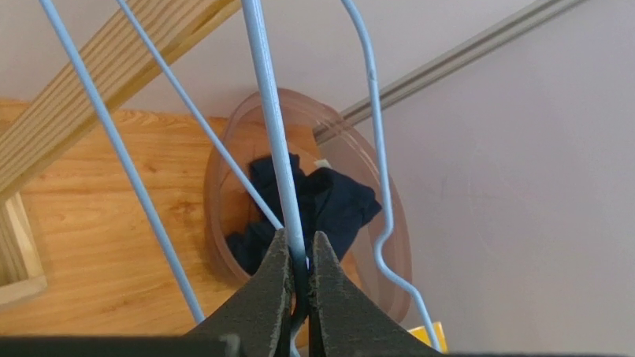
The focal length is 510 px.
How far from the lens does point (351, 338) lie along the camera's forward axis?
7.6 centimetres

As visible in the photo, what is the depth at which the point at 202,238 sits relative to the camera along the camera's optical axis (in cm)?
72.4

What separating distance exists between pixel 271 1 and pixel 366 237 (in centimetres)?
51.2

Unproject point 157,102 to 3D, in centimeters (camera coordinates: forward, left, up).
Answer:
(71.8, 22.6, 10.8)

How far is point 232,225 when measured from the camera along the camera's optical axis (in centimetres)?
76.9

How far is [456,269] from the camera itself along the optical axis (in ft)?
2.964

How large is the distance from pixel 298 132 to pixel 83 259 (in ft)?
1.505

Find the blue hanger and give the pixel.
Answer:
[267,88]

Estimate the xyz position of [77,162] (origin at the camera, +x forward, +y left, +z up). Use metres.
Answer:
(0.622, 0.296, 0.019)

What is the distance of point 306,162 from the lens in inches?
37.79

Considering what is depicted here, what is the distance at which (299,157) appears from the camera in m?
0.938

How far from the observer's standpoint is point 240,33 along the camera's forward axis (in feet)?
2.015

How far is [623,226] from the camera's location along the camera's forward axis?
757mm

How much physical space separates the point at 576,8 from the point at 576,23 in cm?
2.3

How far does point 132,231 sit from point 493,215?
1.887 feet

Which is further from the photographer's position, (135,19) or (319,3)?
(319,3)

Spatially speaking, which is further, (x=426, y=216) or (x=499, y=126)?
(x=426, y=216)

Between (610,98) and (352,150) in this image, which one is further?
(352,150)
